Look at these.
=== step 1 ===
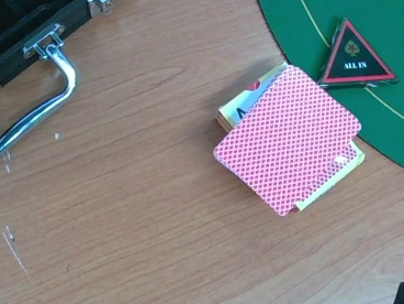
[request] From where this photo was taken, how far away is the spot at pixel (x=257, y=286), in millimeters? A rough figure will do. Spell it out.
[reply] two hundred ninety-nine millimetres
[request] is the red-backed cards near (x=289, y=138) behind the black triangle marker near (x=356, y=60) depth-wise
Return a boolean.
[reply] false
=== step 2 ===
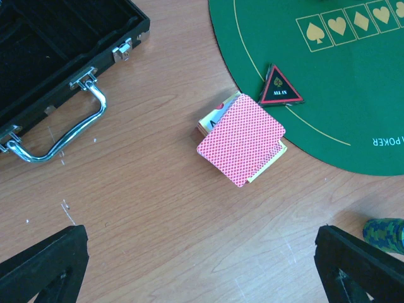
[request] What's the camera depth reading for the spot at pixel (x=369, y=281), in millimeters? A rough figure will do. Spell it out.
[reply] sixty-five millimetres
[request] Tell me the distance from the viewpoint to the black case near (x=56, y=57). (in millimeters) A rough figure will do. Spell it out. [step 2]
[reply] two hundred sixty-six millimetres
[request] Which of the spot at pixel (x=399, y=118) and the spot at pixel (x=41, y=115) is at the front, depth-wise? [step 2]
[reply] the spot at pixel (x=41, y=115)
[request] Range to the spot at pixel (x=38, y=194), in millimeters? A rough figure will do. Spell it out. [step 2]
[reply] two hundred fifty-two millimetres
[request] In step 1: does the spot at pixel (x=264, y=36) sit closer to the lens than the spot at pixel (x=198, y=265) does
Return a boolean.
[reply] false
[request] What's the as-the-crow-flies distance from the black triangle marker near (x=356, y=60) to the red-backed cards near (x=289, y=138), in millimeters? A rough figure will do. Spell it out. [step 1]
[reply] ninety-eight millimetres
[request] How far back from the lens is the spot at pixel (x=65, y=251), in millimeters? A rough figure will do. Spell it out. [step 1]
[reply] two hundred eighty-eight millimetres
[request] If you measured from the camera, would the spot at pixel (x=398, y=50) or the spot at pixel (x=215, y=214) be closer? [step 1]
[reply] the spot at pixel (x=215, y=214)
